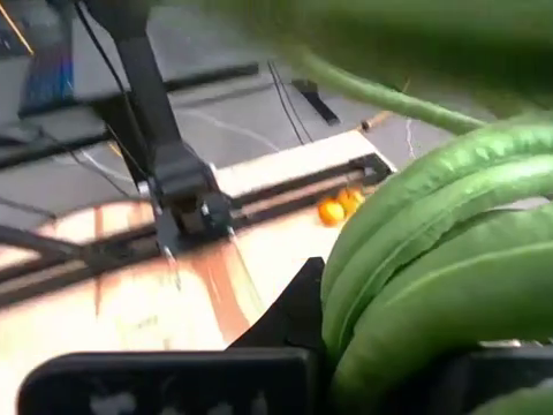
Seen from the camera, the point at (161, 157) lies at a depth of fifty-two centimetres.
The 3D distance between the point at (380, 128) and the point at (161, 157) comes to two hundred five centimetres.
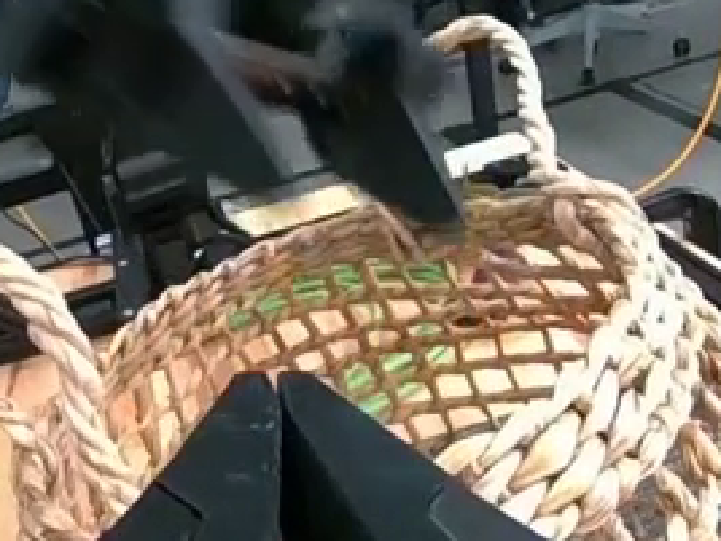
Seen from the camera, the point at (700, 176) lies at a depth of two hundred sixty-two centimetres.
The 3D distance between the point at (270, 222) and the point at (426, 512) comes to eighty-four centimetres.
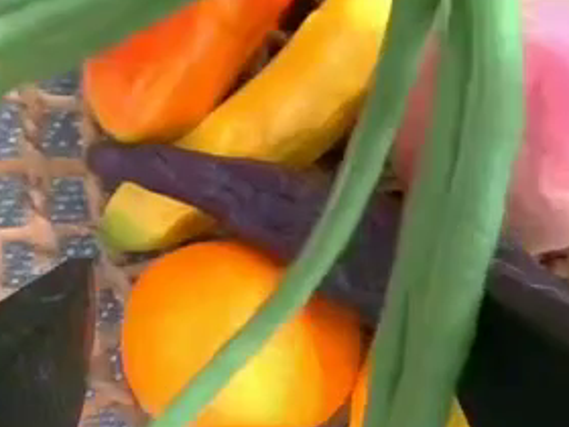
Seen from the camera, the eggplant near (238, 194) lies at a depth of nineteen centimetres.
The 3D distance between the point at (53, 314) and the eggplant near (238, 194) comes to eleven centimetres.
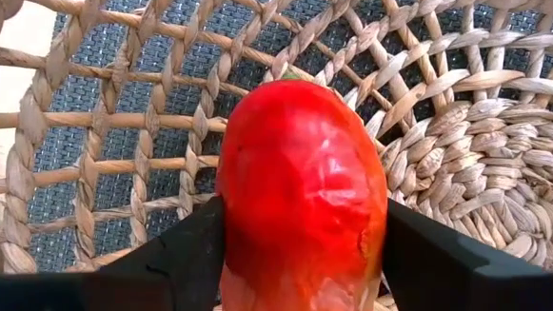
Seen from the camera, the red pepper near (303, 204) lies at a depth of eight centimetres.
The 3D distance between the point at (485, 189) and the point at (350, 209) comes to ten centimetres.
